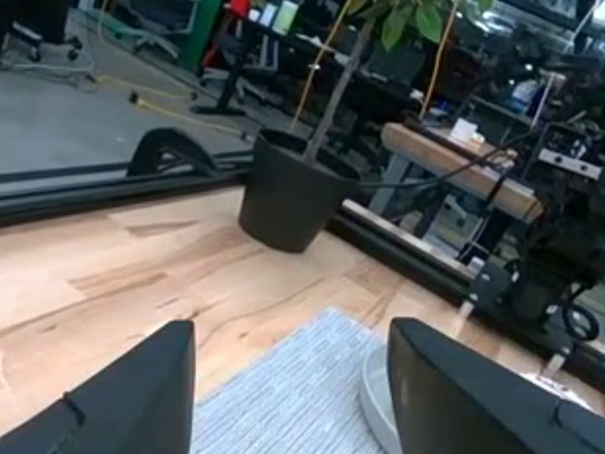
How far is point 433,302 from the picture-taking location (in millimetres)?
766

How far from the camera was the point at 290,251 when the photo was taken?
712mm

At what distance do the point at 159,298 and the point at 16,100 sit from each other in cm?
365.4

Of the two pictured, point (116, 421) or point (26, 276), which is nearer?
point (116, 421)

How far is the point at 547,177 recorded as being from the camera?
602 millimetres

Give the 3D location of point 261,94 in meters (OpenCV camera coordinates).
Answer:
(-0.311, -0.961, 4.640)

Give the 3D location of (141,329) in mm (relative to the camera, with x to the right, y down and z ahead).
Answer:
(-112, 71, 430)

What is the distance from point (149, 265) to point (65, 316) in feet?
0.423

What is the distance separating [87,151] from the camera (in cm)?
340.8

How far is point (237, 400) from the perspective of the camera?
0.405 metres

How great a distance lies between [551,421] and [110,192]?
587 millimetres

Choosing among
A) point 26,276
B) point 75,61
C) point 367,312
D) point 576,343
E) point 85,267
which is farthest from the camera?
point 75,61

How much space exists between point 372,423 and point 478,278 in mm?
401

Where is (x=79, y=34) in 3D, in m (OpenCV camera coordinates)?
(-1.769, -1.525, 4.881)

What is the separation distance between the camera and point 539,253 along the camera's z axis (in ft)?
2.384

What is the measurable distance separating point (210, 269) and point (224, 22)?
4399mm

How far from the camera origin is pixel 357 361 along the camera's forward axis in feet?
1.758

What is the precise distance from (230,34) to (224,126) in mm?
714

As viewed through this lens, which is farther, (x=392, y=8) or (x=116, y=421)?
(x=392, y=8)

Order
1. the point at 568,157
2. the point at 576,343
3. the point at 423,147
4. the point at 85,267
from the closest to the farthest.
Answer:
the point at 85,267
the point at 568,157
the point at 576,343
the point at 423,147

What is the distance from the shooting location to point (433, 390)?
87mm

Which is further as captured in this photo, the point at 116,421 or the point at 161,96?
the point at 161,96

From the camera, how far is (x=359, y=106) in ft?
12.931
